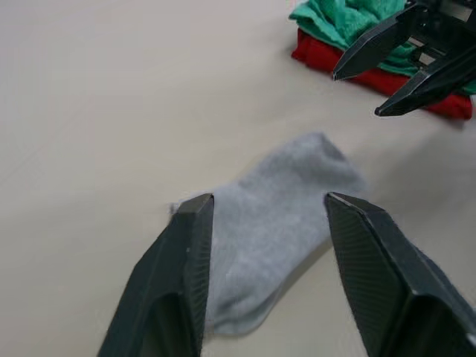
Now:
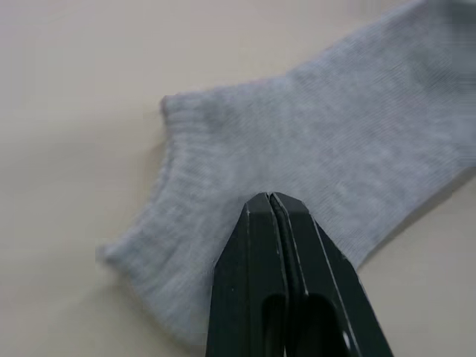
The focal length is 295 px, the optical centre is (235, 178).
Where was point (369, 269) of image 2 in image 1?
[300, 302]
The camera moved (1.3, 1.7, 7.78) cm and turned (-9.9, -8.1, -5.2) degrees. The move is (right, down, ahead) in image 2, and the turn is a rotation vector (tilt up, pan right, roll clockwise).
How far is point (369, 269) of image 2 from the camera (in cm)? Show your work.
Same point in image 1: (300, 302)
Lens distortion: small
Corrected for the turn = (300, 302) rotated by (9.9, 8.1, 5.2) degrees = (331, 256)
Shift in x = 331 - 369 = -38 px
Pixels from centre = 331 - 235 = 96 px
Depth = (focal length * move right - pixels from centre * move ahead) / shift = (295 * 1.3 - 96 * 7.78) / (-38) = (383.5 - 746.88) / (-38) = -363.38 / (-38) = 9.6 cm
